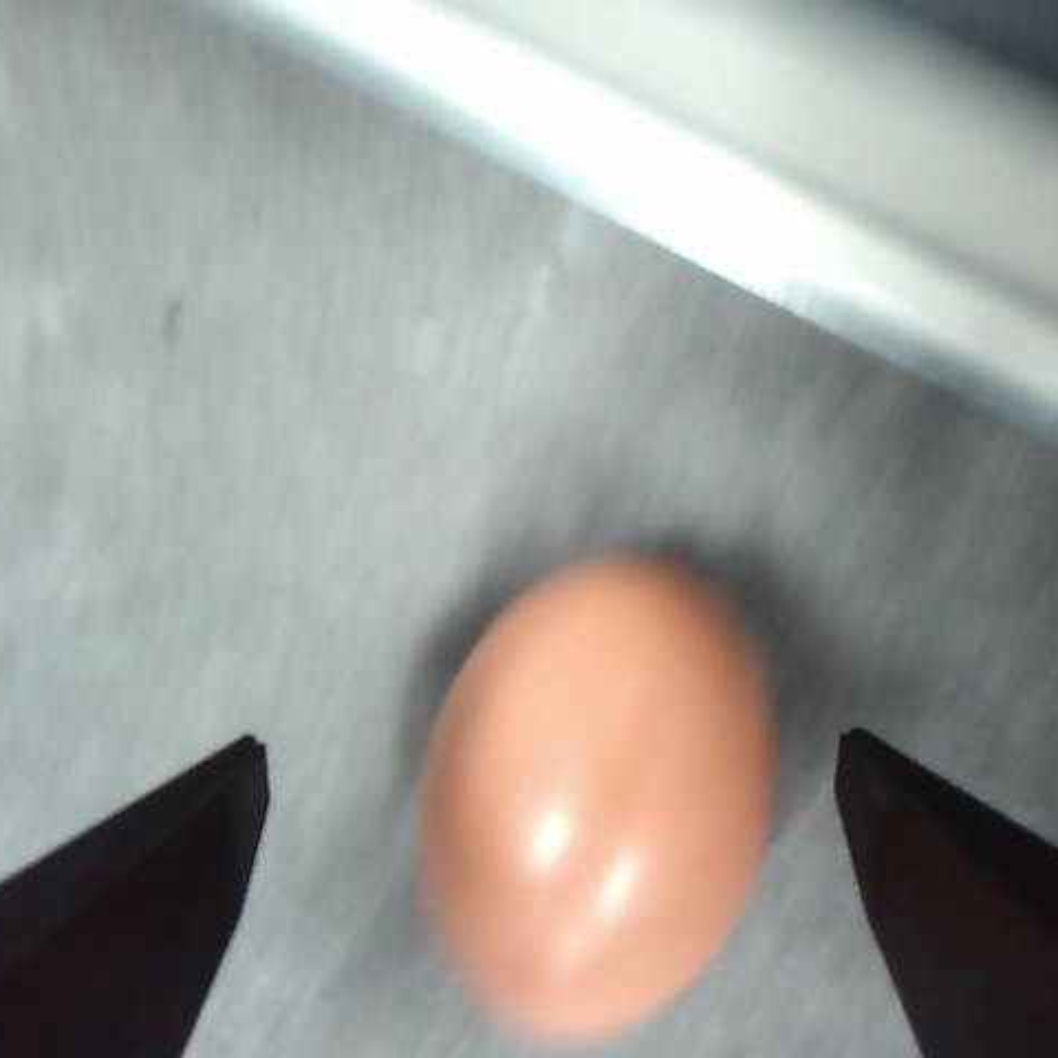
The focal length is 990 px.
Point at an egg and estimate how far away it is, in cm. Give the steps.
Location: (600, 772)
Opposite edges: (422, 797), (772, 797)
Apparent size = 772 - 422 = 350 px
True size ≈ 4.3 cm
Distance = focal length · true size / apparent size = 990 · 4.3 / 350 = 12.2 cm
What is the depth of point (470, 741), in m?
0.119
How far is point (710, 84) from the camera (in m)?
0.120
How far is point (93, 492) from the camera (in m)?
0.160
